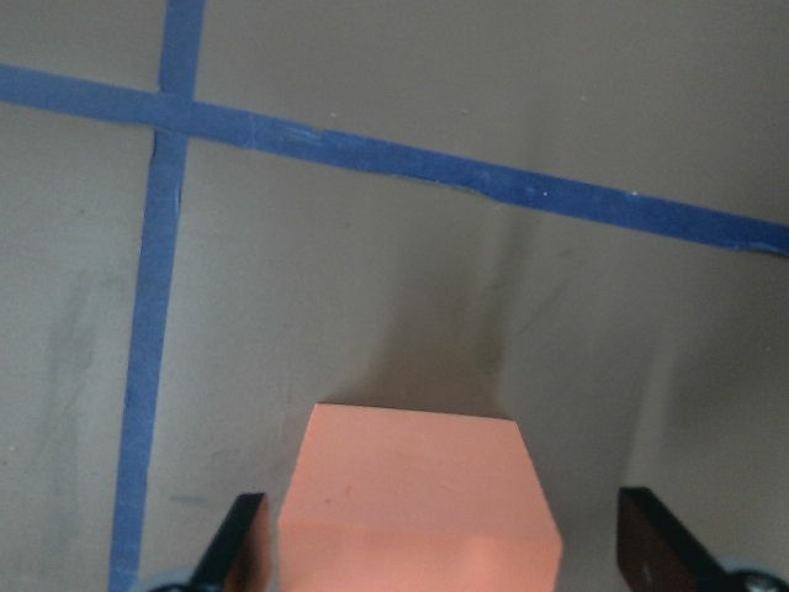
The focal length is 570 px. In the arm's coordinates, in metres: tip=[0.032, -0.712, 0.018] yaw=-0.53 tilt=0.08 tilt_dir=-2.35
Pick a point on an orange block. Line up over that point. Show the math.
Orange block: at (407, 500)
Spot straight below the gripper: (436, 471)
Gap right in the picture ≈ -0.008 m
Gap up in the picture ≈ 0.020 m, ignoring height (the point only appears below the landing spot because of the viewpoint)
Picture right, in the arm's axes = (cos(yaw), sin(yaw)) = (cos(-0.53), sin(-0.53)) = (0.863, -0.506)
Picture up, in the arm's axes = (-sin(yaw), cos(yaw)) = (0.506, 0.863)
Move = gap right * picture right + gap up * picture up = -0.008 * (0.863, -0.506) + 0.020 * (0.506, 0.863) = (0.003, 0.021) m
Goal = tip + move = (0.032, -0.712) + (0.003, 0.021) = (0.035, -0.691) m
Distance to move = sqrt(0.003^2 + 0.021^2) = 0.021 m
Lined up to begin with (within 0.02 m)? 0.021 >= 0.02, so no
